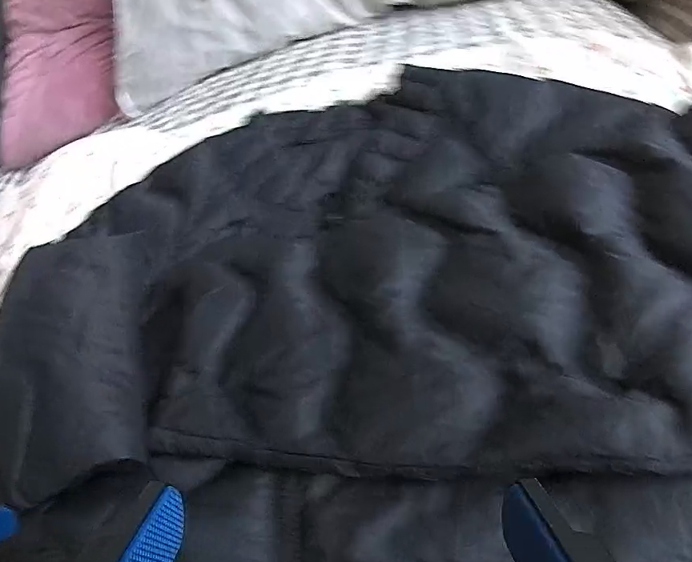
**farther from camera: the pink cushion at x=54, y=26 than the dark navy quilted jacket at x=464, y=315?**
yes

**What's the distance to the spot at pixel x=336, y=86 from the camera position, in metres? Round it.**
About 0.43 metres from the camera.

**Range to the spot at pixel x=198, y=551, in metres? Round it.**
About 0.19 metres.

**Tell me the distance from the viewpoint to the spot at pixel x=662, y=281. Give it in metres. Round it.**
Roughly 0.18 metres from the viewpoint.

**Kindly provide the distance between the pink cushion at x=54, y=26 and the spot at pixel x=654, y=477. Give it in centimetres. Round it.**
Best guess: 107 centimetres.

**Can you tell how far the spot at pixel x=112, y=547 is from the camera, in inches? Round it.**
3 inches.

